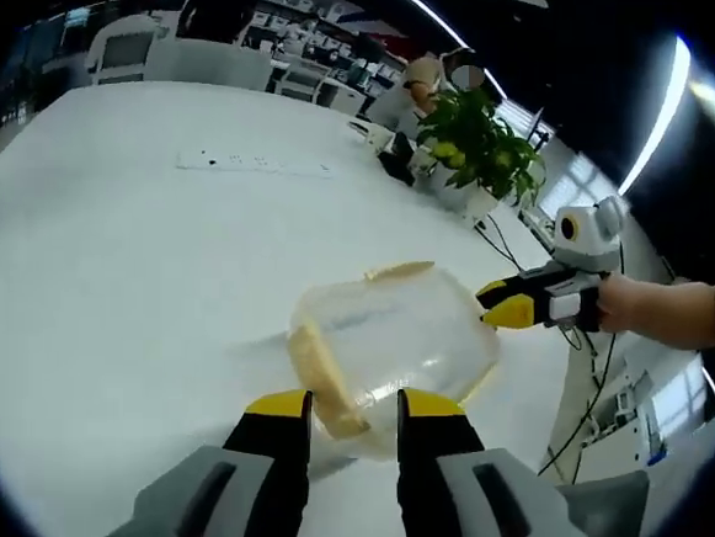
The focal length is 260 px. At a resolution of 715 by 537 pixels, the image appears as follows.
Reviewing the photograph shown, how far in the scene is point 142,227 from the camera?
0.19 meters

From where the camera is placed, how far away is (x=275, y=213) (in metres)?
0.30

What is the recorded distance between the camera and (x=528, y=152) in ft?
1.61

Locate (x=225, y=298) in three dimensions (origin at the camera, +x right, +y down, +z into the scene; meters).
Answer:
(-0.108, 0.025, 0.193)

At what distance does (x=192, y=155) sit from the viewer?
0.30 m

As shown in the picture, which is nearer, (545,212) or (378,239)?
(378,239)

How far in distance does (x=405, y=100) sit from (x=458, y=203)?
36.84 inches

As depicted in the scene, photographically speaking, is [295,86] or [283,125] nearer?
[283,125]

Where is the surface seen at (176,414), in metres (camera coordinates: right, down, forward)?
(-0.114, 0.092, 0.115)

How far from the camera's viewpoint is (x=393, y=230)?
1.347ft

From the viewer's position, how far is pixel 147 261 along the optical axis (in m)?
0.17

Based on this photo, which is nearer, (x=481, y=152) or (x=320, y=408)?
(x=320, y=408)

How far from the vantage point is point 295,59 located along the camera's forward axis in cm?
207.0

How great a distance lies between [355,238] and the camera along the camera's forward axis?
34.2 cm

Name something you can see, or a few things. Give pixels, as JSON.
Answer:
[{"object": "white round desk", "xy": [126, 261]}]

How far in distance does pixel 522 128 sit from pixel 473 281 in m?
6.22

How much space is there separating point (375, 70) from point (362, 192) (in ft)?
14.29

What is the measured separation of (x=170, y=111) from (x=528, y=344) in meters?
0.85
